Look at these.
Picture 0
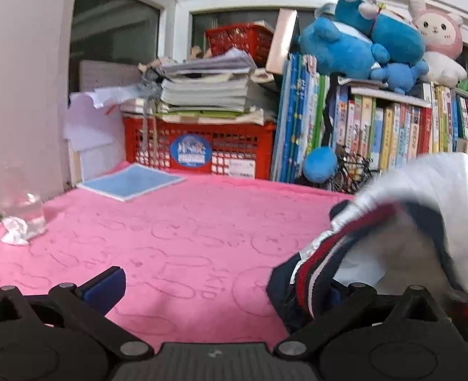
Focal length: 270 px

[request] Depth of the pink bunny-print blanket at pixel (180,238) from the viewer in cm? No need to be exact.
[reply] 32 centimeters
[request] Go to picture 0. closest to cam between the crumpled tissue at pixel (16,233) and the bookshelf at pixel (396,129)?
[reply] the crumpled tissue
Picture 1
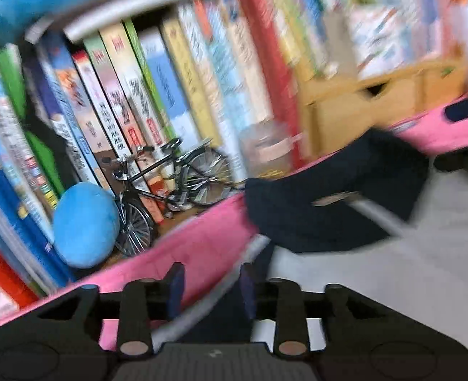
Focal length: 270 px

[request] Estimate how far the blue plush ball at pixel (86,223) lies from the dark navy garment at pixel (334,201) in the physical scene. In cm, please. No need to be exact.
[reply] 22 centimeters
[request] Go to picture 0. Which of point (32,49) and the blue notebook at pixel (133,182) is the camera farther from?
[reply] the blue notebook at pixel (133,182)
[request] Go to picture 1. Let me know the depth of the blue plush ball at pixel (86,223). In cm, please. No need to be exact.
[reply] 21 centimeters
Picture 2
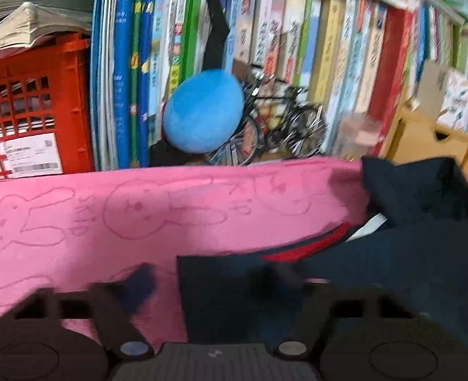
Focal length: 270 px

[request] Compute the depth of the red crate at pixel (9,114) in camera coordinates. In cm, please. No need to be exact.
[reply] 16 centimeters
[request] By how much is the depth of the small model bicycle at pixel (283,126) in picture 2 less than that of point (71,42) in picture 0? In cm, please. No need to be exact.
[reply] 12 centimeters
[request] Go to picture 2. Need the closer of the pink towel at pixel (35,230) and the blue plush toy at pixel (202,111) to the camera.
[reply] the pink towel
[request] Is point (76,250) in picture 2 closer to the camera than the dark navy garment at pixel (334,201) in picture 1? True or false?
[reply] true
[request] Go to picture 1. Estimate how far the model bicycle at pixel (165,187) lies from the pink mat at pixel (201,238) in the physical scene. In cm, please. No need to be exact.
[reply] 7 centimeters
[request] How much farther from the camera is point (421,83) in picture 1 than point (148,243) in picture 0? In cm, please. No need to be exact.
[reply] 7 centimeters
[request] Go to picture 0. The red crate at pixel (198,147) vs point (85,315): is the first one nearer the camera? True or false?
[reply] false
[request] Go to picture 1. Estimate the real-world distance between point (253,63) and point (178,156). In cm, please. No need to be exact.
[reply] 14 centimeters
